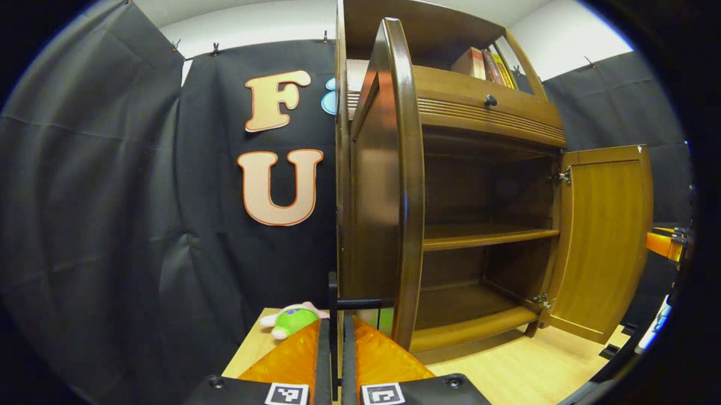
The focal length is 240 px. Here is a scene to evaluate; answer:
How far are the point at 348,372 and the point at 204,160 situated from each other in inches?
38.73

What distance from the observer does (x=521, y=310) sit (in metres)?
0.539

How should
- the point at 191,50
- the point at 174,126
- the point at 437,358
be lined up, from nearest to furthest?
1. the point at 437,358
2. the point at 174,126
3. the point at 191,50

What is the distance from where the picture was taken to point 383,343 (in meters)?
0.097

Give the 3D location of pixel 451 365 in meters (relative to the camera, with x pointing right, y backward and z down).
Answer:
(0.248, -0.442, 0.460)

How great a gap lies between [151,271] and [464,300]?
40.43 inches

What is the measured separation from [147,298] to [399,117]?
85.4cm

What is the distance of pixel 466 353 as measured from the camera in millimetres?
490

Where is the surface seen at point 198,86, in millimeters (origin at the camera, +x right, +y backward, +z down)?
(-705, -776, -611)

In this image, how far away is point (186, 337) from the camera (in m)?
0.577

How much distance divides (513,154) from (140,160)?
1.109m

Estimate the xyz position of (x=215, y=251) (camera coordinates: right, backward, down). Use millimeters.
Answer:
(-572, -803, 222)

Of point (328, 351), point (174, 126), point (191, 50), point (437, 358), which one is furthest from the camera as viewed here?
point (191, 50)

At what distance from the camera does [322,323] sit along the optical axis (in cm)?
12.1

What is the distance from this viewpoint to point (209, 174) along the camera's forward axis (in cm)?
80.5

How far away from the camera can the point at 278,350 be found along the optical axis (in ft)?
0.283

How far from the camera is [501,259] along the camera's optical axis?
0.741 meters

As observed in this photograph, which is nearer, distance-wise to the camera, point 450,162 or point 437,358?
point 437,358

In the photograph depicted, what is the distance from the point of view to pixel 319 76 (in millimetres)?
881

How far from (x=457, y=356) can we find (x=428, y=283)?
0.348m

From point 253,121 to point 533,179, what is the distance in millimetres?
1024

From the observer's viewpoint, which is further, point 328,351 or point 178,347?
point 178,347
